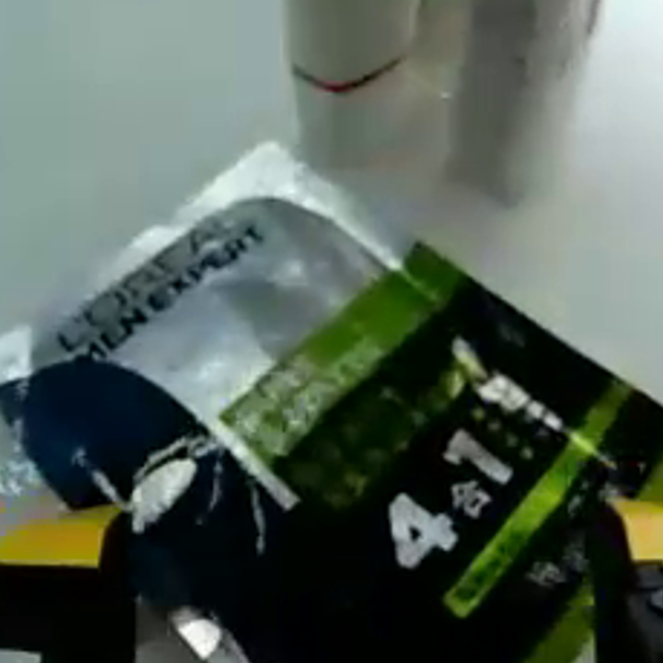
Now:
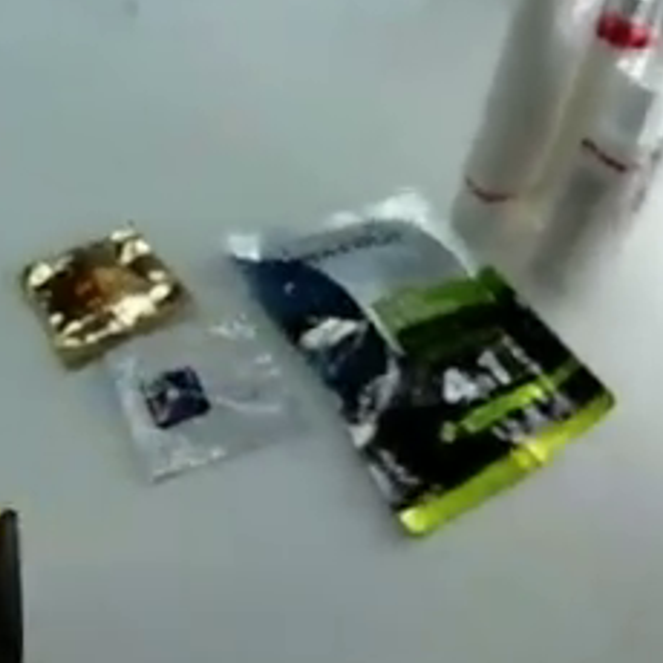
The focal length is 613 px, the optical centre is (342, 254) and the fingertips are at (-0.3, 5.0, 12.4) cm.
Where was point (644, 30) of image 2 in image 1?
out of view
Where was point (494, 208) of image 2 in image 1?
[359, 98]
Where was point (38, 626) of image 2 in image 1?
out of view
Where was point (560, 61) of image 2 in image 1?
out of view
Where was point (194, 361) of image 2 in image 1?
out of view
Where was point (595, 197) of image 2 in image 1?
[527, 27]
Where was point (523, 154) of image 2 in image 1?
out of view
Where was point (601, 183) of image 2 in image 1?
out of view
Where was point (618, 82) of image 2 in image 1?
out of view
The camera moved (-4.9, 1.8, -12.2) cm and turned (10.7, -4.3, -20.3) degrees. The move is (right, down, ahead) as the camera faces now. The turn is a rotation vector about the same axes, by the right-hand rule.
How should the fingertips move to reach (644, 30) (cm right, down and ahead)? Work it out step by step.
In image 1: out of view, so can't triangulate
Estimated depth ≈ 26.6 cm
Right of the camera ≈ 15.1 cm
Down from the camera ≈ -11.2 cm
Offset = (right, down, depth) - fingertips = (15.1, -11.2, 26.6) - (-0.3, 5.0, 12.4) = (15.4, -16.2, 14.2) cm
If I closed now, would that point be between the fingertips? no
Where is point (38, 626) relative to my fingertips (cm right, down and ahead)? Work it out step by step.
In image 1: out of view, so can't triangulate
Estimated depth ≈ 14.5 cm
Right of the camera ≈ -9.3 cm
Down from the camera ≈ 11.4 cm
Offset = (right, down, depth) - fingertips = (-9.3, 11.4, 14.5) - (-0.3, 5.0, 12.4) = (-9.0, 6.4, 2.1) cm
If I closed now, would that point be between the fingertips? no
